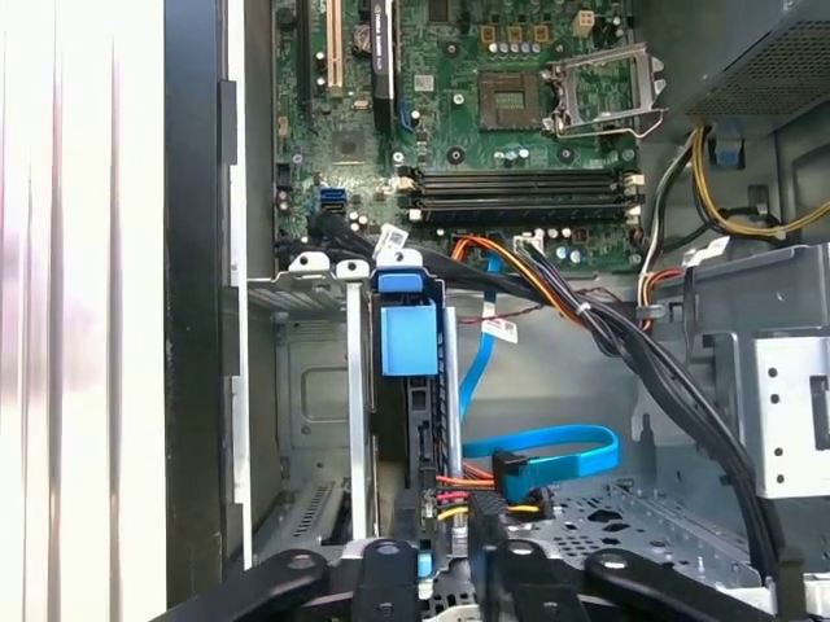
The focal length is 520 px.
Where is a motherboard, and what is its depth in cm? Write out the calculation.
Position in the image: (428, 115)
Endpoints: (275, 136), (636, 136)
Size in the image = 636 - 275 = 361 px
True size ≈ 24.2 cm
Depth = focal length * true size / size in the image = 520 * 24.2 / 361 = 34.9 cm
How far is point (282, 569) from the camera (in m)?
0.101
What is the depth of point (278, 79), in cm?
34.3
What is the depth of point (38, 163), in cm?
35.3
